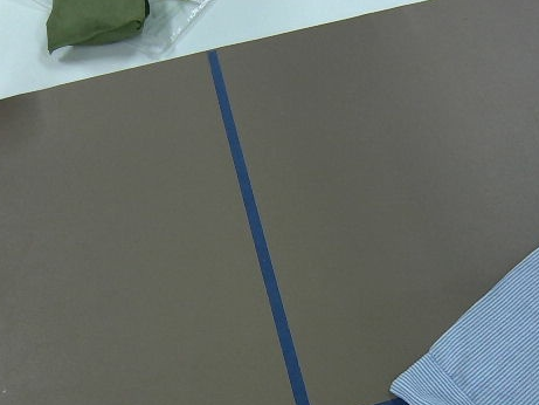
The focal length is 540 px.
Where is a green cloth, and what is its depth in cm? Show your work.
Position in the image: (78, 20)
Endpoints: (47, 25), (142, 25)
Size in pixels = 142 - 47 = 95 px
True size ≈ 11.2 cm
Depth = focal length * true size / size in pixels = 540 * 11.2 / 95 = 63.7 cm
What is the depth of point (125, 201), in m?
0.49
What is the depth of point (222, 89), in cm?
54.2
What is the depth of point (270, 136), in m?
0.52
